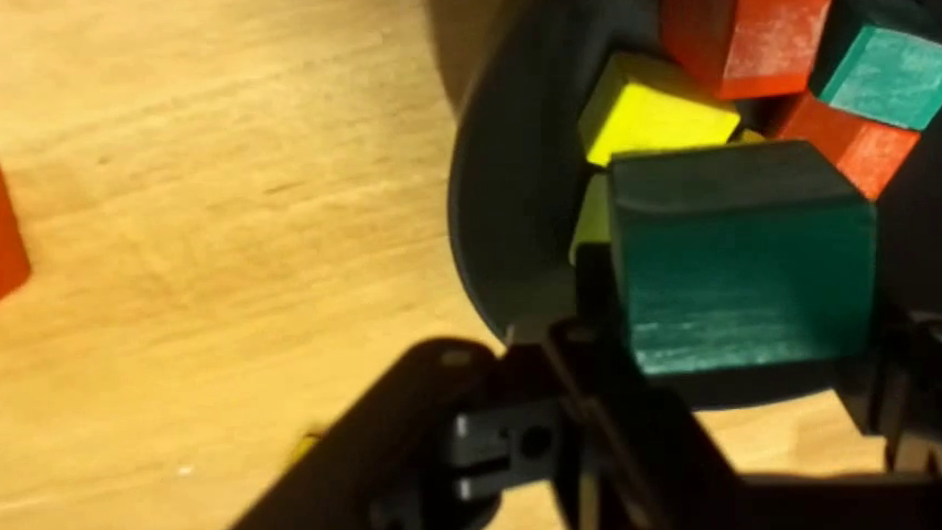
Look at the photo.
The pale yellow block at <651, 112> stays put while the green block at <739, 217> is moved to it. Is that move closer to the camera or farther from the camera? farther
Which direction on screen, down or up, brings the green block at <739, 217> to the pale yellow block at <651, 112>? up
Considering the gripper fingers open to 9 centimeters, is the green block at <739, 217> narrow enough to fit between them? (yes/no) Yes
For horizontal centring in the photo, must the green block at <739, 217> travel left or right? left
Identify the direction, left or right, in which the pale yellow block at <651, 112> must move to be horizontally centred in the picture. left
